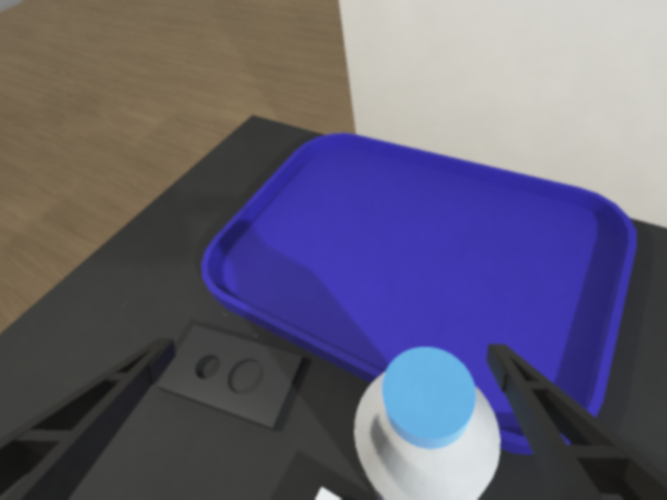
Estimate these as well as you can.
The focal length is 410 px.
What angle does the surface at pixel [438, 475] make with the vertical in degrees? 29
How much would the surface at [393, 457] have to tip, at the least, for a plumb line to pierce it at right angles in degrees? 61
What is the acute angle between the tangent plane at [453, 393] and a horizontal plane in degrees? 0
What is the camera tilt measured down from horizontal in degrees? 50
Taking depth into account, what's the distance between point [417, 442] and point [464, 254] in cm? 23.5
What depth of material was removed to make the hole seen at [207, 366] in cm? 0.7
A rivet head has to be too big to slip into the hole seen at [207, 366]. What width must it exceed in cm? 1.9
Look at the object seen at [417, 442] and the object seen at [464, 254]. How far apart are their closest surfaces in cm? 0.8
